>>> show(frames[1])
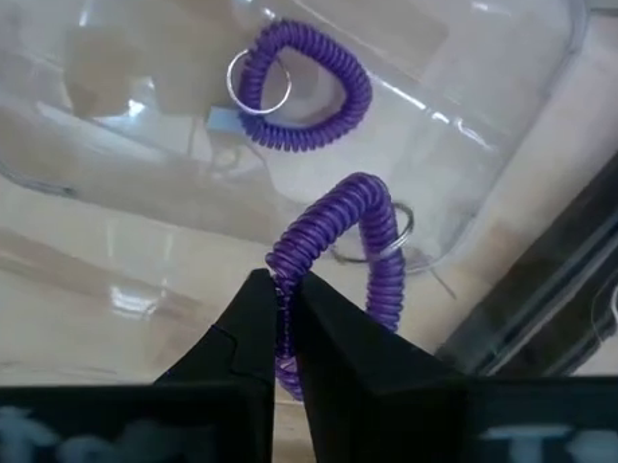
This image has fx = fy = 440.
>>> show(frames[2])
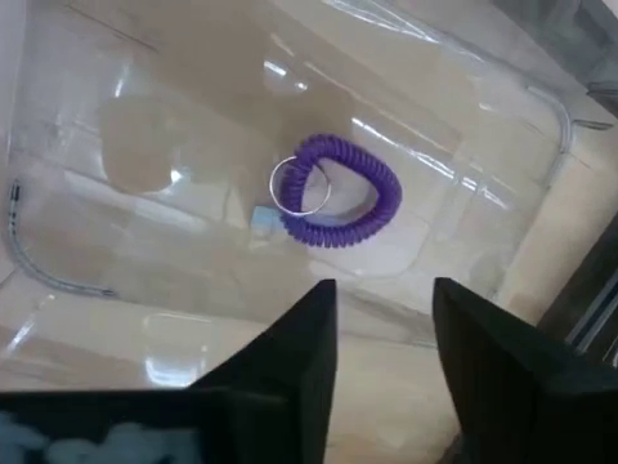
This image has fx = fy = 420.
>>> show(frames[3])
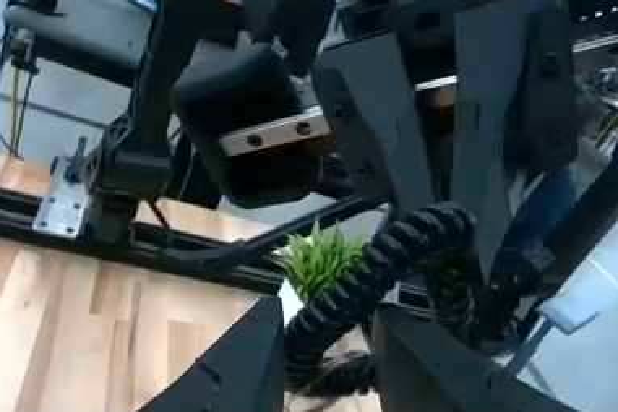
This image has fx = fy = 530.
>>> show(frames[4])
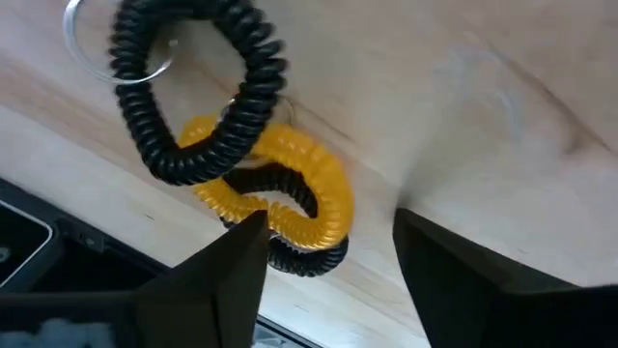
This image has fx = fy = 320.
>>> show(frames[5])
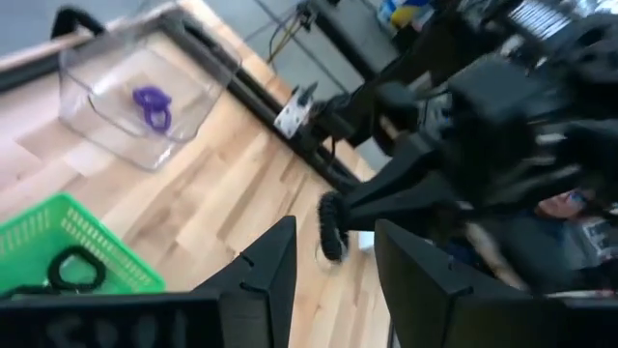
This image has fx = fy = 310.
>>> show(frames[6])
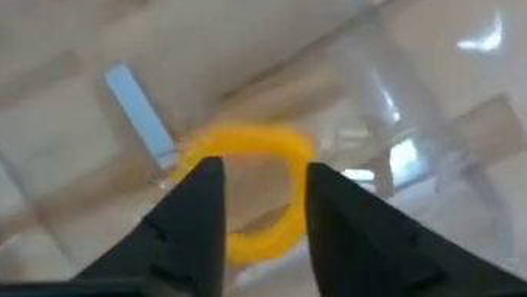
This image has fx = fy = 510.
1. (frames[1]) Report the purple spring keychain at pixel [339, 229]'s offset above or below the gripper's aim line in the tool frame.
up by 0.016 metres
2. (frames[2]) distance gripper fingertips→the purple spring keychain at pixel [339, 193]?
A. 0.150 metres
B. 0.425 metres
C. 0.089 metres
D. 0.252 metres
C
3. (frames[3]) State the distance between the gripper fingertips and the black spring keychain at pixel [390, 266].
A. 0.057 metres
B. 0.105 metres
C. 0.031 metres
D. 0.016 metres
D
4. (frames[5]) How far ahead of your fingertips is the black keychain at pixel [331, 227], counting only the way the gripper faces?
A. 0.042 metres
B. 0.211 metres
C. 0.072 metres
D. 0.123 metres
C
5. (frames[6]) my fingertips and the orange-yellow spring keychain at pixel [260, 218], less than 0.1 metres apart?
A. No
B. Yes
B
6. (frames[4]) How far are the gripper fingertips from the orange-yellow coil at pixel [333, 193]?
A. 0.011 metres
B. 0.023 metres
B
